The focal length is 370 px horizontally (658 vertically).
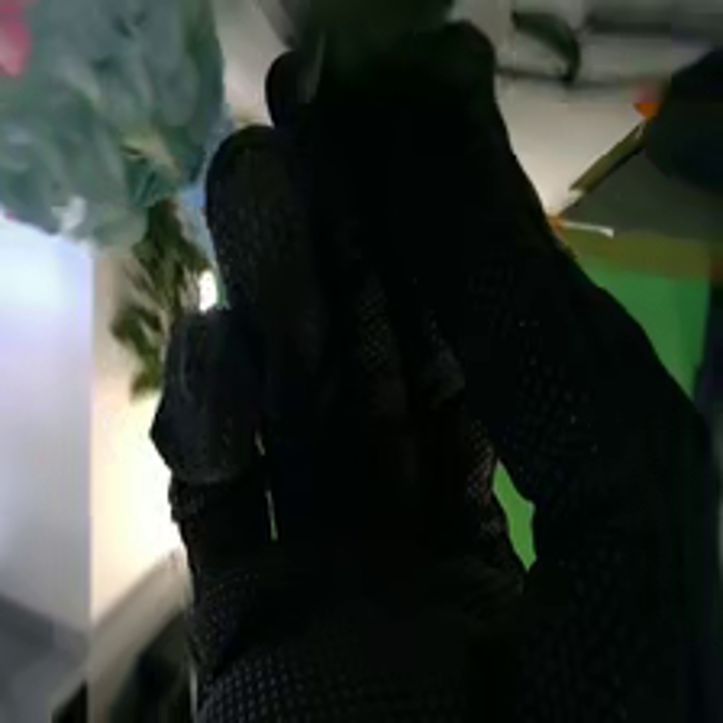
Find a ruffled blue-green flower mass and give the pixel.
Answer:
(121, 104)

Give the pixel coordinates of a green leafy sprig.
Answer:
(156, 292)

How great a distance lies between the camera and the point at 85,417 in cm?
250.4

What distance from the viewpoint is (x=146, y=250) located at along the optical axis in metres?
2.718

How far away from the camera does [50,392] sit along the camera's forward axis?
2.516 meters
